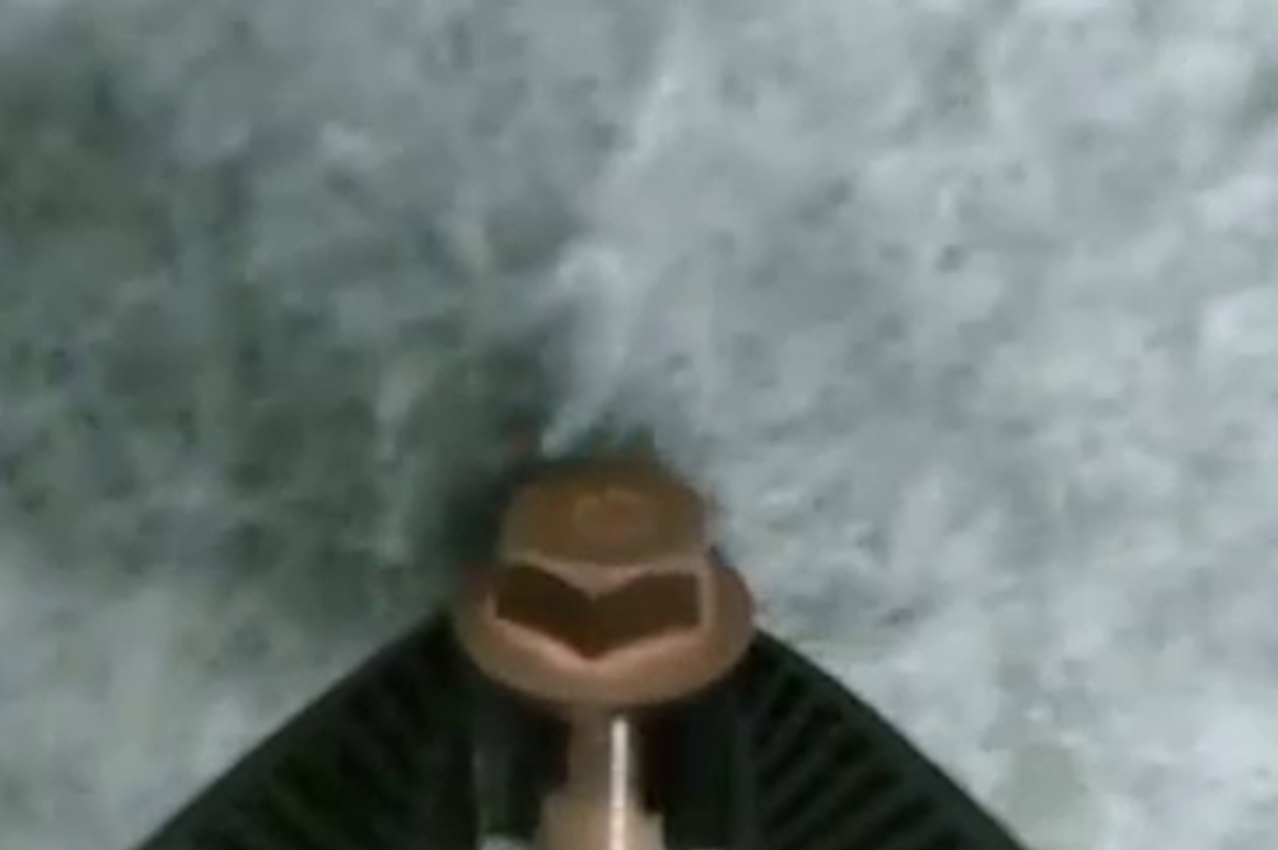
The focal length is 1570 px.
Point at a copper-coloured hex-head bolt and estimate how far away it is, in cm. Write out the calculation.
Pixel: (610, 606)
Edge pixels: (470, 587), (747, 587)
Apparent size = 747 - 470 = 277 px
Real size ≈ 1.9 cm
Distance = focal length · real size / apparent size = 1570 · 1.9 / 277 = 10.8 cm
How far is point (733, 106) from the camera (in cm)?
9.9
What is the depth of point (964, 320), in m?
0.105
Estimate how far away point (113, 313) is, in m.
0.105
